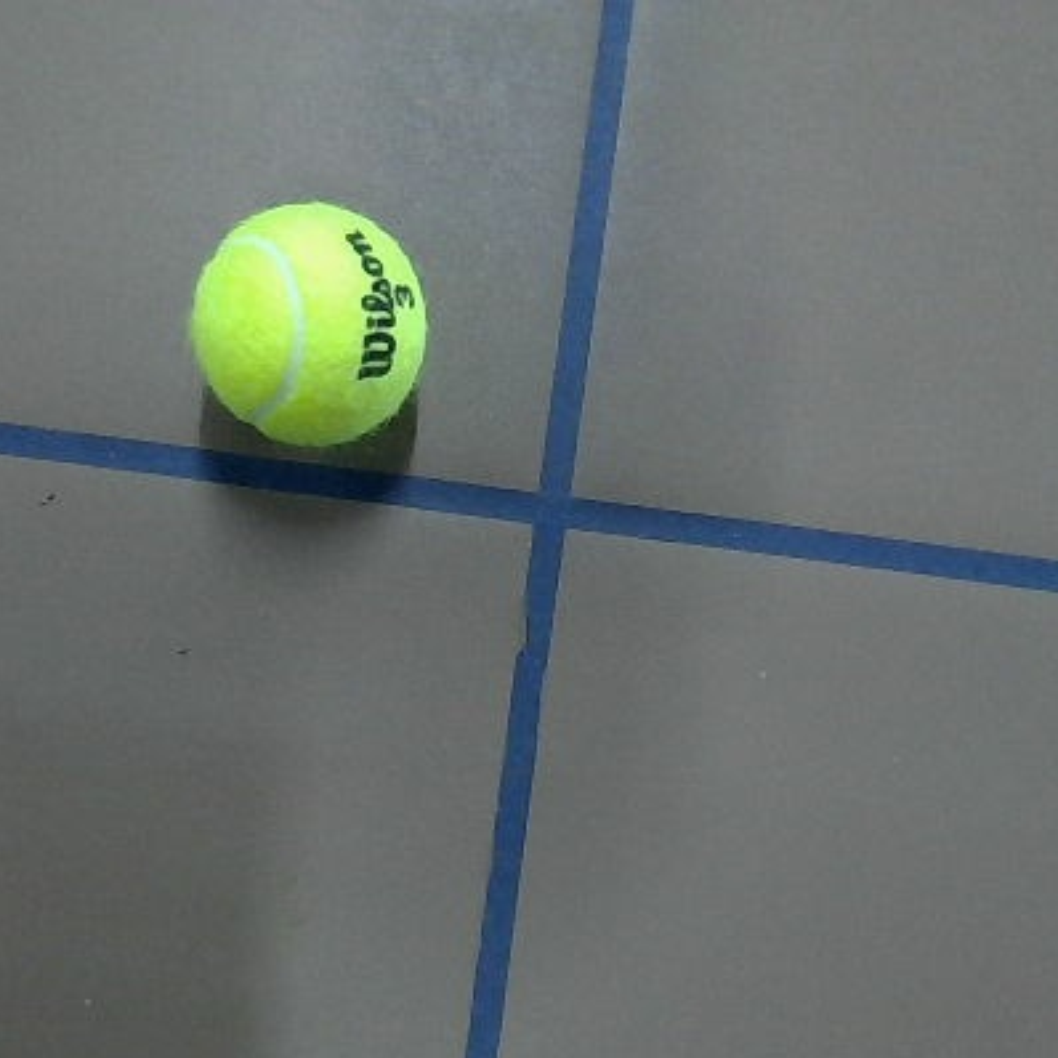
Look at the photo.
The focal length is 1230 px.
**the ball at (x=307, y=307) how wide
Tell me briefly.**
It's about 6.4 centimeters across.

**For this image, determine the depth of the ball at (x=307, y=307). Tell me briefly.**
32.7 centimeters.

